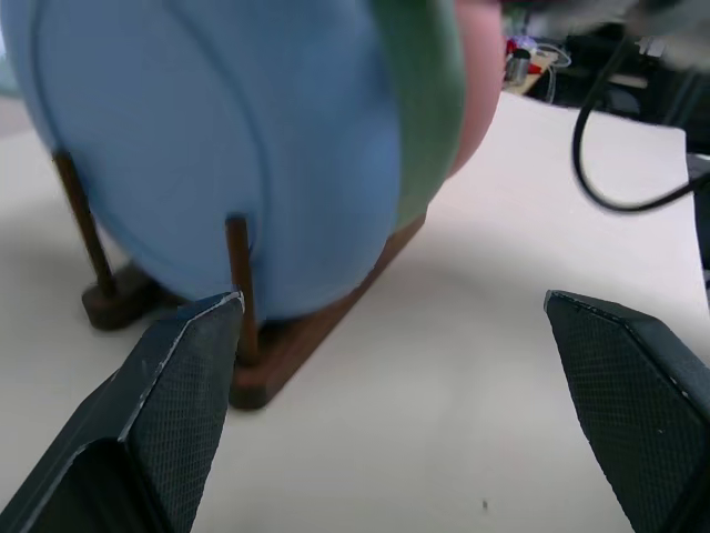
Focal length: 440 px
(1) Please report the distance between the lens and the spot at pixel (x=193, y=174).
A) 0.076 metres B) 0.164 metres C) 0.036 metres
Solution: B
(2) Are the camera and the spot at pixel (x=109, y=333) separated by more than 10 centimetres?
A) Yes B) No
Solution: A
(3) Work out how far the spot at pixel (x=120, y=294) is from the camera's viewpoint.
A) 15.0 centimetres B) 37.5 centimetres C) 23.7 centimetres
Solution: C
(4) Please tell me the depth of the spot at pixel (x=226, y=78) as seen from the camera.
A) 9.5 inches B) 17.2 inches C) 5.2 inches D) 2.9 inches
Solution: C
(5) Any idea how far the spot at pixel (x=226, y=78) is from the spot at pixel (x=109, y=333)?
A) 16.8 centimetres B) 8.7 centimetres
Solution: A
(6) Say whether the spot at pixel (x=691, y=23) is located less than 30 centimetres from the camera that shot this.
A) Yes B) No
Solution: A
